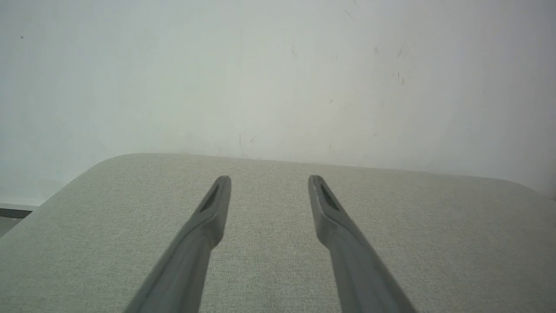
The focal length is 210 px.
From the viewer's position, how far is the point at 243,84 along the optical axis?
0.542 m

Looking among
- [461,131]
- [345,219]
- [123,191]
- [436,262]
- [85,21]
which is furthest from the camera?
[461,131]

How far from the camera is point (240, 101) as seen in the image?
22.14 inches

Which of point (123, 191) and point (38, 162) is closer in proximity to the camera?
point (123, 191)

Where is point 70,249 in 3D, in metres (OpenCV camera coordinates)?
(-0.235, 0.114, 0.235)

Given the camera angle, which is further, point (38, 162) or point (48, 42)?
point (38, 162)

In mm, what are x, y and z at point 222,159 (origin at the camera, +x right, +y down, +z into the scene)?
(-115, 20, 457)

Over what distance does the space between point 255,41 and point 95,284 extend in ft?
1.641

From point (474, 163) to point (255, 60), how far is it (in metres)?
0.769

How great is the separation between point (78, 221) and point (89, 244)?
0.057 meters

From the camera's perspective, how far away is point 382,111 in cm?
58.8

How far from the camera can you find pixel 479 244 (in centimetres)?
27.4

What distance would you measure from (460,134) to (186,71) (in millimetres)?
797

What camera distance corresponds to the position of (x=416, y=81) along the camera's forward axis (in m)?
0.552

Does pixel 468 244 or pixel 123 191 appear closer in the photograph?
pixel 468 244

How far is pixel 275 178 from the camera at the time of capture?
1.276ft

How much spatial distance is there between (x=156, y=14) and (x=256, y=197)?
0.457 meters

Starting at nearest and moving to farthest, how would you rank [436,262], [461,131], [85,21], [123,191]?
[436,262], [123,191], [85,21], [461,131]

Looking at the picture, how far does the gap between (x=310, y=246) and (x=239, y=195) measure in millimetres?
135

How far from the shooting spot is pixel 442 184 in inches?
16.34

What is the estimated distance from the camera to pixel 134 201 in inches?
12.26

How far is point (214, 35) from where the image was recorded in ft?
1.600

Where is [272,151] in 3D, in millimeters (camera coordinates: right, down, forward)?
(-11, 4, 636)
